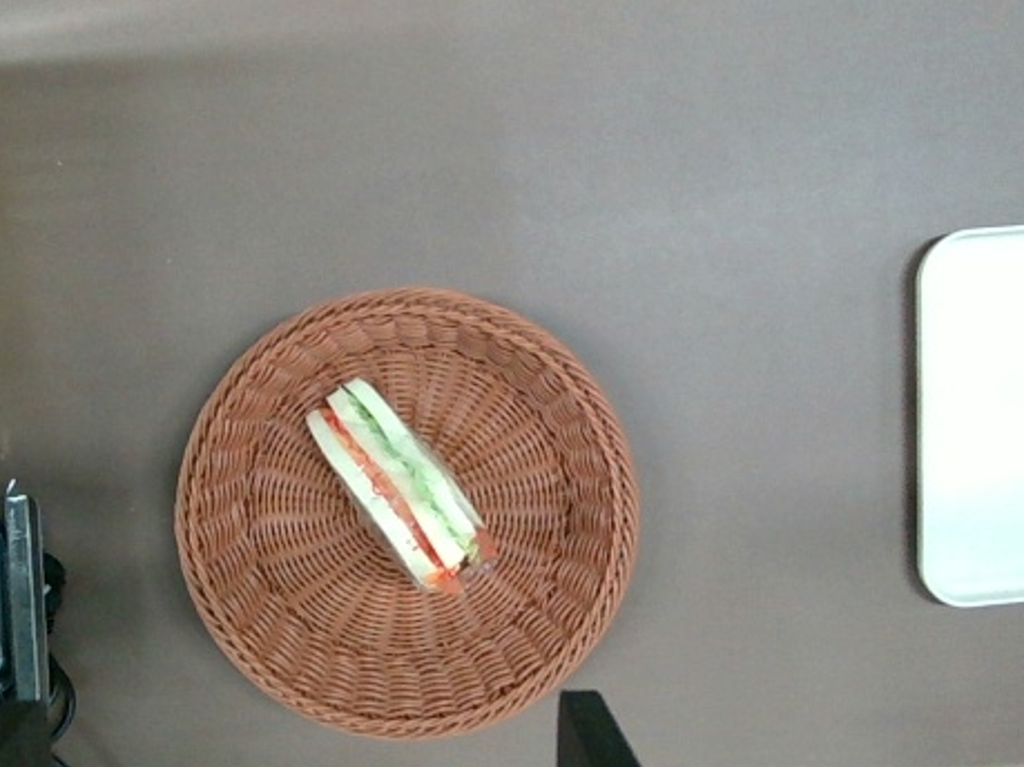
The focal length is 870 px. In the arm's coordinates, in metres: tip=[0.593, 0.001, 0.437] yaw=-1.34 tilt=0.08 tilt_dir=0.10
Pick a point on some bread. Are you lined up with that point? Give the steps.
Bread: pixel (400, 484)
Where the gripper would land: (396, 453)
Offset right in the picture ≈ 0.002 m
Offset up in the picture ≈ -0.017 m
Picture right, in the arm's axes = (cos(yaw), sin(yaw)) = (cos(-1.34), sin(-1.34)) = (0.229, -0.973)
Picture up, in the arm's axes = (-sin(yaw), cos(yaw)) = (0.973, 0.229)
Move = offset right × picture right + offset up × picture up = 0.002 × (0.229, -0.973) + (-0.017) × (0.973, 0.229) = (-0.016, -0.006) m
Target = tip + move = (0.593, 0.001) + (-0.016, -0.006) = (0.577, -0.005) m
Distance to move = √((-0.016)² + (-0.006)²) = 0.017 m
Lined up (within 0.02 m)? 0.017 < 0.02, so yes
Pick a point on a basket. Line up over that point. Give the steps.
Basket: pixel (264, 607)
Where the gripper would land: (396, 453)
Offset right in the picture ≈ -0.093 m
Offset up in the picture ≈ -0.112 m
Picture right, in the arm's axes = (cos(yaw), sin(yaw)) = (cos(-1.34), sin(-1.34)) = (0.229, -0.973)
Picture up, in the arm's axes = (-sin(yaw), cos(yaw)) = (0.973, 0.229)
Move = offset right × picture right + offset up × picture up = -0.093 × (0.229, -0.973) + (-0.112) × (0.973, 0.229) = (-0.130, 0.065) m
Target = tip + move = (0.593, 0.001) + (-0.130, 0.065) = (0.463, 0.066) m
Distance to move = √((-0.130)² + 0.065²) = 0.145 m
Already lined up (within 0.02 m)? 0.145 ≥ 0.02, so no
